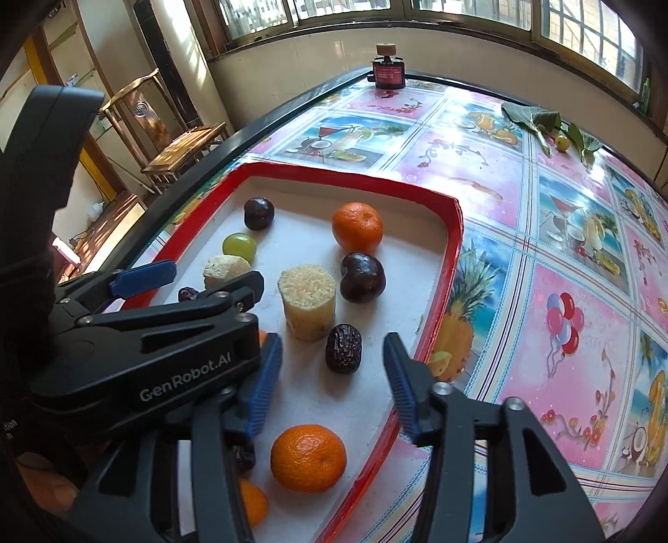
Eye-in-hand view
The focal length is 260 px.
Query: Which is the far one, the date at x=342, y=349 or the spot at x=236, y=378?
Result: the date at x=342, y=349
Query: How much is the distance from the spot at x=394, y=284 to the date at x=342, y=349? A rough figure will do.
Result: 55 mm
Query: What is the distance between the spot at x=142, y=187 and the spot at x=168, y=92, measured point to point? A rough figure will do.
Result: 753 mm
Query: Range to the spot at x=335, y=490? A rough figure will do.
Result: 99 mm
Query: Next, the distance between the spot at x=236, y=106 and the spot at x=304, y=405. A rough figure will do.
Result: 1995 mm
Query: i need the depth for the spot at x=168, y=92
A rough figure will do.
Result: 1016 mm
